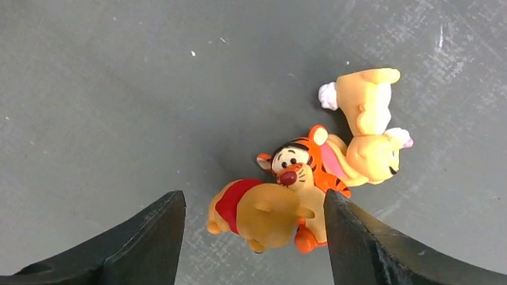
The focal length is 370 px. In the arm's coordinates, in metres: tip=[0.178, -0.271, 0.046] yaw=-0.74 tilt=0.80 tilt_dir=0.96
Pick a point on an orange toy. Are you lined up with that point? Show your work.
Orange toy: pixel (261, 211)
Spot straight below the gripper: (252, 200)
Error right in the image ≈ 0.005 m
Error up in the image ≈ -0.002 m
Image right, in the arm's axes = (cos(yaw), sin(yaw)) = (cos(-0.74), sin(-0.74)) = (0.738, -0.674)
Image up, in the arm's axes = (-sin(yaw), cos(yaw)) = (0.674, 0.738)
Move = error right * image right + error up * image up = 0.005 * (0.738, -0.674) + (-0.002) * (0.674, 0.738) = (0.002, -0.005) m
Target = tip + move = (0.178, -0.271) + (0.002, -0.005) = (0.180, -0.276) m
Distance to move = sqrt(0.002^2 + (-0.005)^2) = 0.005 m
Lined up (within 0.02 m)? 0.005 < 0.02, so yes
